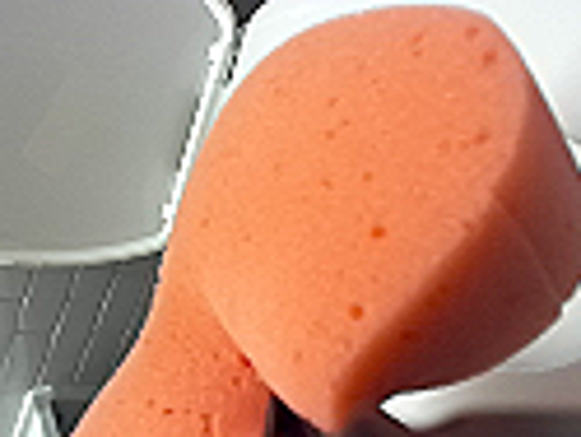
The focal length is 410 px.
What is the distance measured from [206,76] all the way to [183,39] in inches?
1.78

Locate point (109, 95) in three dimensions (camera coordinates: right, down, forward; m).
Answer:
(-0.188, -0.128, 0.402)

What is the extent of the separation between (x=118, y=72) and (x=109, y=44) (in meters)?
0.027

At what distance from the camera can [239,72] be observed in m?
0.431

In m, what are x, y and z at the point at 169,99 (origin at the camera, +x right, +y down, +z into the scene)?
(-0.133, -0.131, 0.436)

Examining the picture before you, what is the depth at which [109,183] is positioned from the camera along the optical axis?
427 mm

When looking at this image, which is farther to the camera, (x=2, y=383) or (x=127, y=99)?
(x=2, y=383)

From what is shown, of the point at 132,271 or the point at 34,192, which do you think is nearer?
the point at 34,192

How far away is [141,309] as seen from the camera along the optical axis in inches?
34.40

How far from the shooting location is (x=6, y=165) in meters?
0.368

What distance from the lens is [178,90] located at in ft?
1.439

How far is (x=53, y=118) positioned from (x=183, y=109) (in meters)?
0.136

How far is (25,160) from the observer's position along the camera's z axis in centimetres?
37.6

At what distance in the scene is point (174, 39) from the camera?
16.57 inches

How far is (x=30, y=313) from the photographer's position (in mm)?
725

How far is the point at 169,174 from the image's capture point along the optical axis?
0.461 metres

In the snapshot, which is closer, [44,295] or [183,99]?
[183,99]

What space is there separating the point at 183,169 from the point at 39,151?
0.150 metres

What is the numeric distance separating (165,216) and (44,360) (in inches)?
22.42

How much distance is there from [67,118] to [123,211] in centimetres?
11.4

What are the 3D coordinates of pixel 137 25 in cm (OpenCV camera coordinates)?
(-15.6, -19.7, 39.7)
